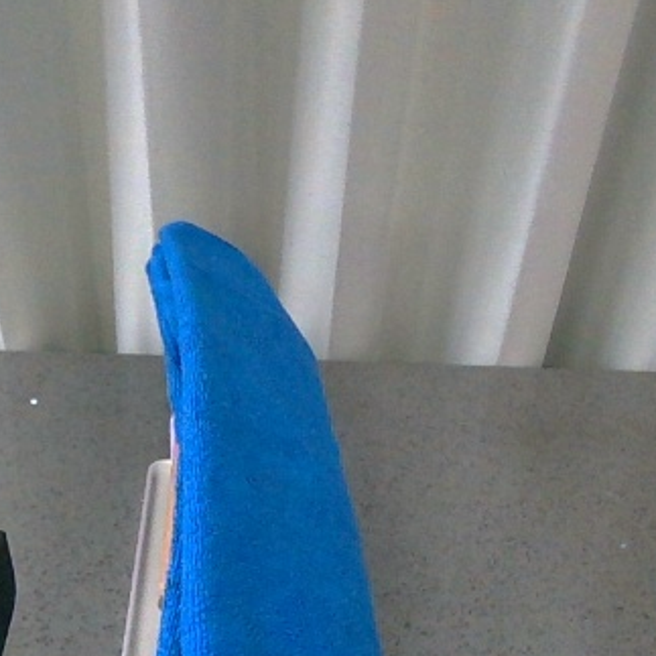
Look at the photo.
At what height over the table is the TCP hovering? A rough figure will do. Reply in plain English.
The tips are 281 mm up.
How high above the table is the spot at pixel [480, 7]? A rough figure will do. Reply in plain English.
Its height is 296 mm.
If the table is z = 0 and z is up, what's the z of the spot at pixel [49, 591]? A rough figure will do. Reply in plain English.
It's 0 mm up.
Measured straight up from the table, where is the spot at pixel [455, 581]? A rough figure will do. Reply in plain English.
It's 0 mm up.
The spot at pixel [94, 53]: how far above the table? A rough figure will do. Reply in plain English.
Its height is 253 mm.
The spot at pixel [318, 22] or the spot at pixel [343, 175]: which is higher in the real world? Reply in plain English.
It's the spot at pixel [318, 22].
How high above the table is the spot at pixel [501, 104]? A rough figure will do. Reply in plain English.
It's 228 mm up.
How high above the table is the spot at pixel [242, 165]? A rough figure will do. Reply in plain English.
It's 169 mm up.
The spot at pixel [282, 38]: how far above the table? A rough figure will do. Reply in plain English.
Its height is 269 mm.
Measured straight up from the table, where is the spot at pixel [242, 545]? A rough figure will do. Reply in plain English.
Its height is 141 mm.
